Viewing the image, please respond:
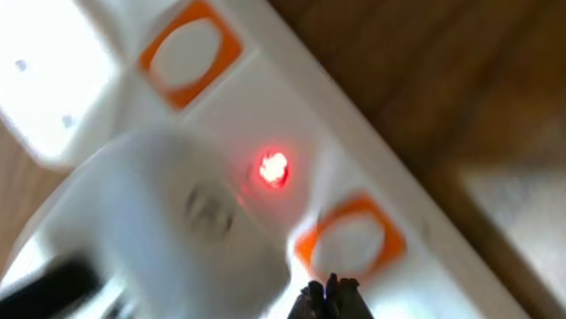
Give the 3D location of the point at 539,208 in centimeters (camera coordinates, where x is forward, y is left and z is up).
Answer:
(10.3, -5.8, -1.1)

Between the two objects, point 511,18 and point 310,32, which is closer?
point 511,18

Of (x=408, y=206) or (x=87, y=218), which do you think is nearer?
(x=87, y=218)

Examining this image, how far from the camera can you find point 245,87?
0.335 feet

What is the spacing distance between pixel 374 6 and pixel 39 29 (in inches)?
3.16

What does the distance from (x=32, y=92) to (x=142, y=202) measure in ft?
0.215

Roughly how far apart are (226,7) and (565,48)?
7.0cm

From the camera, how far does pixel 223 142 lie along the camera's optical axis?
0.105 metres

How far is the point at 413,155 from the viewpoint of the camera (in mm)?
113

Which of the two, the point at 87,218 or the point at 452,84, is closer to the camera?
the point at 87,218

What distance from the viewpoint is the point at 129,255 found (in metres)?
0.080

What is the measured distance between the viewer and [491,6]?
9.4cm

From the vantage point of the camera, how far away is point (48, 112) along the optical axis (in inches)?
4.91

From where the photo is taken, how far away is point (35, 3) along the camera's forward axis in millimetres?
114

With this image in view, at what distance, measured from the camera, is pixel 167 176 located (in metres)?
0.083

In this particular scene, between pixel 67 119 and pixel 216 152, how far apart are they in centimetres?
4.4

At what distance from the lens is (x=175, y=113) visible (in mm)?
107

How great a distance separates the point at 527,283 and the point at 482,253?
1.2cm

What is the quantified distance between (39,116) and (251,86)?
0.062 meters

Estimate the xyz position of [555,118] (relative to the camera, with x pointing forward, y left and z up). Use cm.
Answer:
(9.5, -5.7, 0.9)

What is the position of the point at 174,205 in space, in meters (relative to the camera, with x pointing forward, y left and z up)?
(0.081, 0.018, -0.008)
